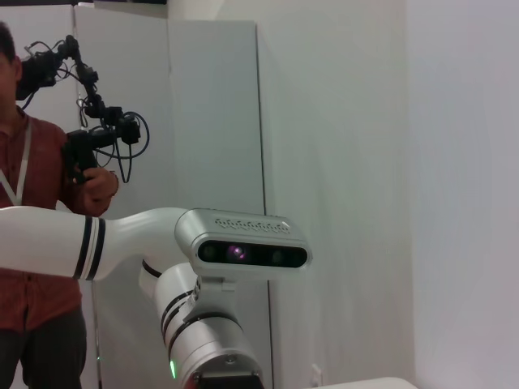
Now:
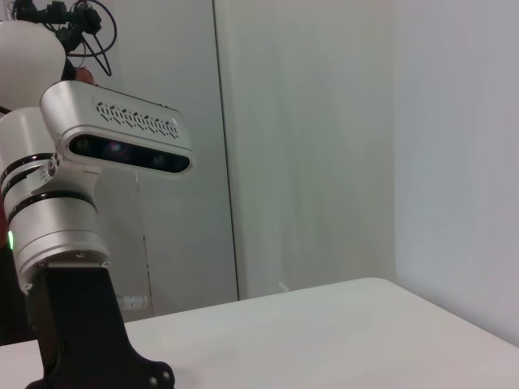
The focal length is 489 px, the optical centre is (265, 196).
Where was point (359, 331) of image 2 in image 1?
out of view
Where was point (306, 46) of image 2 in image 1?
[340, 147]
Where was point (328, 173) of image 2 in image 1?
[359, 263]
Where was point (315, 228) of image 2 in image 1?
[347, 314]
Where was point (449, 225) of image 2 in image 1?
[458, 338]
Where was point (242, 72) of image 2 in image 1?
[283, 161]
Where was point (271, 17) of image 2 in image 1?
[310, 118]
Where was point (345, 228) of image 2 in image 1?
[375, 319]
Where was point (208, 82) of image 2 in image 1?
[252, 167]
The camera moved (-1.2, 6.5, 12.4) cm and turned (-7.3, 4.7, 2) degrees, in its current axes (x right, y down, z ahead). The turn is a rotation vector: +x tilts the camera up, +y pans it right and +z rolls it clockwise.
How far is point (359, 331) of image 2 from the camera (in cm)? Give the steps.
Same point in image 1: out of view, so can't triangulate
Depth by eye ≈ 59.4 cm
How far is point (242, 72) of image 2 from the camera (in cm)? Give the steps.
Same point in image 1: (283, 161)
Lens distortion: small
Without the rotation = (283, 161) rotated by (7.3, -4.7, -2) degrees = (240, 97)
Disparity in y = 97 − 72 = 25 px
Pixels from centre = 97 − 196 = -99 px
Depth = (focal length × move down − pixels from centre × move ahead) ÷ disparity = (489 × 6.5 − (-99) × 12.4) ÷ 25 = (3178.5 − (-1227.6)) ÷ 25 = 4406.1 ÷ 25 = 176.2 cm
